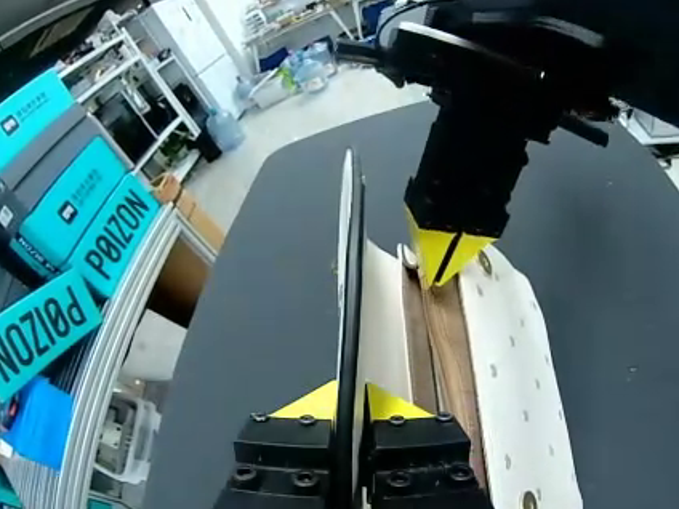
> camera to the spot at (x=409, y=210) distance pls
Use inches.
7 in
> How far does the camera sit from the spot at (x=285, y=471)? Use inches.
3 in
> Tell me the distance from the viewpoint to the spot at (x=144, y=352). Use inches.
42 in
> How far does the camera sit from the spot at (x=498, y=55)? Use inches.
4 in
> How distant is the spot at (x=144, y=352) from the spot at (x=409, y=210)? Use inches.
49 in
